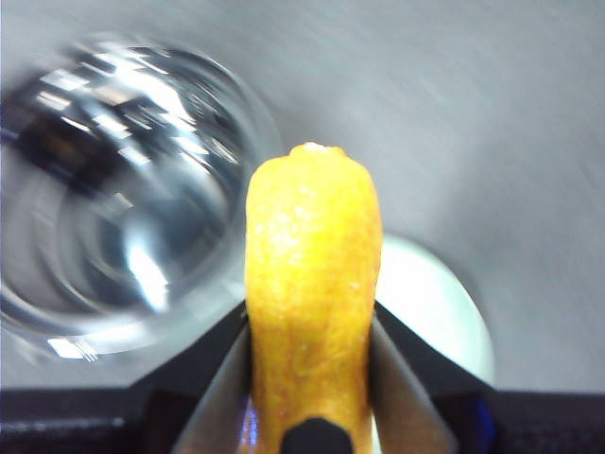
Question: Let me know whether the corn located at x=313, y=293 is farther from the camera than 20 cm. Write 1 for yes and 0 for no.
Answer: 0

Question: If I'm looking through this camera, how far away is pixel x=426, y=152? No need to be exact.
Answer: 45 cm

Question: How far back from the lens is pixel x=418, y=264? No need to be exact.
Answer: 41 cm

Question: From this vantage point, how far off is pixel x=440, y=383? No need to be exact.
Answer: 8 cm

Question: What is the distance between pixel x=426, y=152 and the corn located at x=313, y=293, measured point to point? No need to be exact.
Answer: 39 cm

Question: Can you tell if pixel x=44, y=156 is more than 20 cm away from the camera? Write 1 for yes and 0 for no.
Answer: 1

